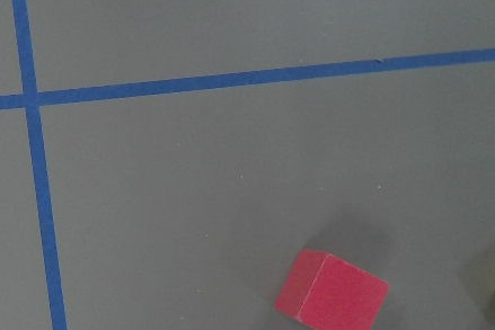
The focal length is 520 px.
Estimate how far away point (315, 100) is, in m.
0.401
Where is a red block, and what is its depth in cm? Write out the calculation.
Pixel: (330, 295)
Opposite edges: (289, 276), (375, 316)
Span in the image = √((375 - 289)² + (316 - 276)²) = 95 px
Actual span ≈ 6.4 cm
Distance from the camera = focal length × actual span / span in the image = 520 × 6.4 / 95 = 35.0 cm
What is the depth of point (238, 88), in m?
0.395
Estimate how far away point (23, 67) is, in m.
0.378
